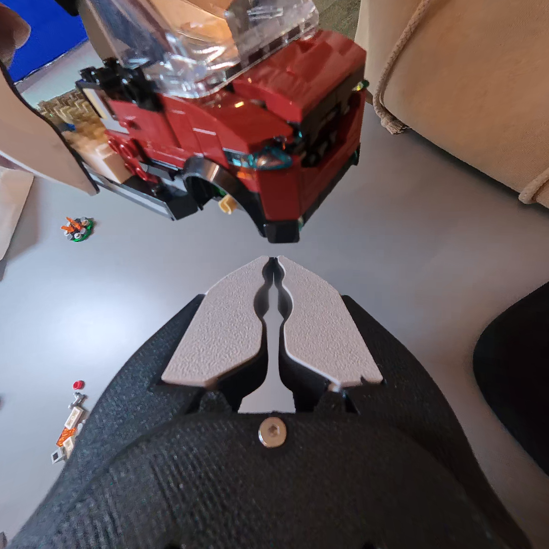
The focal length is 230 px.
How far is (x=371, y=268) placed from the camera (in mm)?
196

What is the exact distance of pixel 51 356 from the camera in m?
0.23

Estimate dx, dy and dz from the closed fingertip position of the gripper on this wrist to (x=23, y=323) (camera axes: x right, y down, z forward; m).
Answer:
(-0.280, 0.063, 0.113)

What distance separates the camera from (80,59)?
429 mm

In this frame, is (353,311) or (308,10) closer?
(308,10)

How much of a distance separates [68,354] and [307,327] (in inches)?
10.75

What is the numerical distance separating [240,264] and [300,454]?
0.613 feet

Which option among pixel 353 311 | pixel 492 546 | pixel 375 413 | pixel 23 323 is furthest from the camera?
pixel 23 323

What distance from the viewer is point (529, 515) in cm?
13.2

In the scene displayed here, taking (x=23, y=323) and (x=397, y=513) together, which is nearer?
(x=397, y=513)

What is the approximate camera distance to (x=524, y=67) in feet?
0.43

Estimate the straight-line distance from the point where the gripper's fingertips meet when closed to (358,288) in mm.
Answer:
88

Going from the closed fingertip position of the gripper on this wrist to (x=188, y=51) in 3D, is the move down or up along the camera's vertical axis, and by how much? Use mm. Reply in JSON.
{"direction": "up", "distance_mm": 32}

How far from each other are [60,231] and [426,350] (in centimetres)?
41.5

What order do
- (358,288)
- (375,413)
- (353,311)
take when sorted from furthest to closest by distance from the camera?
(358,288) > (353,311) > (375,413)

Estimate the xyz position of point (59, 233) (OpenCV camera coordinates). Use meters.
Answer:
(-0.270, -0.052, 0.290)

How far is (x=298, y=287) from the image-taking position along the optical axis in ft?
0.33

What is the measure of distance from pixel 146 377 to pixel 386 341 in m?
0.07

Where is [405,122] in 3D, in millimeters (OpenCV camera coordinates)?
(120, -139, 211)

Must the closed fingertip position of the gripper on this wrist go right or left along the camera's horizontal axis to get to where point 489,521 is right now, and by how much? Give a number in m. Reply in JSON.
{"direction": "right", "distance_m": 0.039}

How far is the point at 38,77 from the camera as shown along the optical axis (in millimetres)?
509

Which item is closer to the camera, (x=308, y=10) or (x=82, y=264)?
(x=308, y=10)

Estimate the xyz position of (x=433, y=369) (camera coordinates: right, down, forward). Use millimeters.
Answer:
(113, 67, 164)

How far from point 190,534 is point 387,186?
24.9 cm

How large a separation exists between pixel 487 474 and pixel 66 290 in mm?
397

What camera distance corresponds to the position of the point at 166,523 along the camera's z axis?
3.8 centimetres

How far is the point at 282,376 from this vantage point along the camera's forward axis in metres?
0.07
